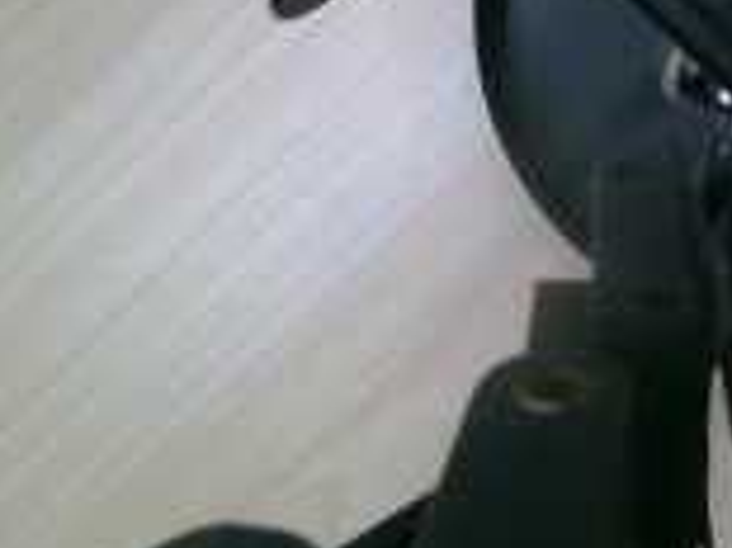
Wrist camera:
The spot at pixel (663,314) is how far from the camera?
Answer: 7.8 cm
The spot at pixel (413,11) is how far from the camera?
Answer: 27.5 cm
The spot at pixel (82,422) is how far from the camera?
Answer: 33.0 cm
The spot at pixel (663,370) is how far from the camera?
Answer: 7.9 cm
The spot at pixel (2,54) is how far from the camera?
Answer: 30.9 cm
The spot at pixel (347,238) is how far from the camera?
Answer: 29.4 cm
